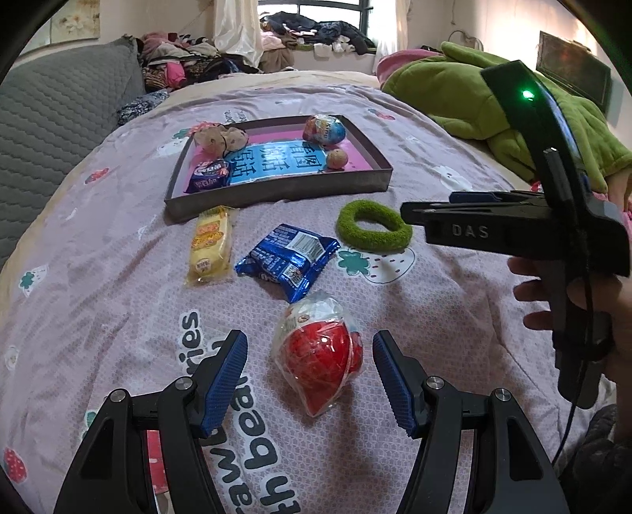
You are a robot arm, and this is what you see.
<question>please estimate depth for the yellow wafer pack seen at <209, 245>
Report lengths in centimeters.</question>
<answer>Around 21.4 cm.</answer>
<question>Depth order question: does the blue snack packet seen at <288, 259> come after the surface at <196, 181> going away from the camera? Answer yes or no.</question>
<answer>No.</answer>
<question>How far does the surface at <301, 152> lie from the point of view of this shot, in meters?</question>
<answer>Around 0.370 m.</answer>
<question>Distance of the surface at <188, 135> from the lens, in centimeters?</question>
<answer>Around 43.7 cm.</answer>
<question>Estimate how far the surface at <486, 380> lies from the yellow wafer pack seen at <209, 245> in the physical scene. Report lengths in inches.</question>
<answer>Around 10.6 in.</answer>
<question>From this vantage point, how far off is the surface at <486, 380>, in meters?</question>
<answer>Around 0.144 m.</answer>
